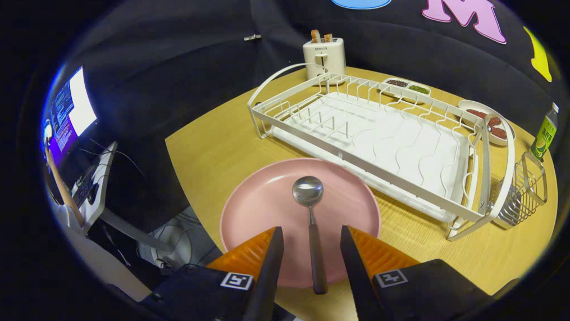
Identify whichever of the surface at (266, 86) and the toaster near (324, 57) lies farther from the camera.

the surface at (266, 86)

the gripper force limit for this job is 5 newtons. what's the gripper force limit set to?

5 newtons

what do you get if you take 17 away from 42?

42 minus 17 is 25.

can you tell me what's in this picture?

a gripper is reaching over a wooden table with a spoon on a pink plate, a white dish rack behind it and a toaster at the back.

